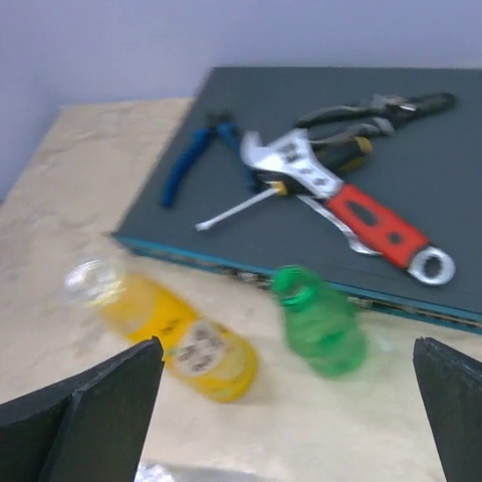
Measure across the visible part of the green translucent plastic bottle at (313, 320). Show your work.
Real size ≈ 5.3 cm
Opposite edges: (286, 329), (353, 307)
Size in pixels = √((353 - 286)² + (329 - 307)²) = 71 px
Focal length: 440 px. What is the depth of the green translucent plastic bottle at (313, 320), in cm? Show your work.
Depth = focal length × real size / size in pixels = 440 × 5.3 / 71 = 32.8 cm
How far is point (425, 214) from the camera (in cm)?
40.9
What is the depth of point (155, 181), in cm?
53.7
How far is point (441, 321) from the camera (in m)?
0.390
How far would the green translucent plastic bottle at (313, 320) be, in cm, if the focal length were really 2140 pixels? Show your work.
Depth = focal length × real size / size in pixels = 2140 × 5.3 / 71 = 159.7 cm
